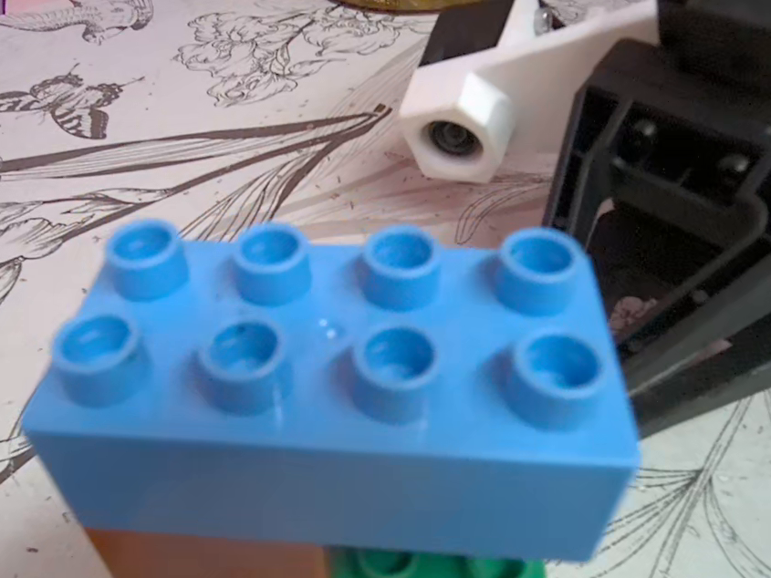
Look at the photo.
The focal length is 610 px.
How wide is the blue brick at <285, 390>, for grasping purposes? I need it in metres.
0.035 m
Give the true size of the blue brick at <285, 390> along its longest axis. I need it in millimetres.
63 mm
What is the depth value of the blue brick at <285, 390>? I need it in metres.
0.065 m
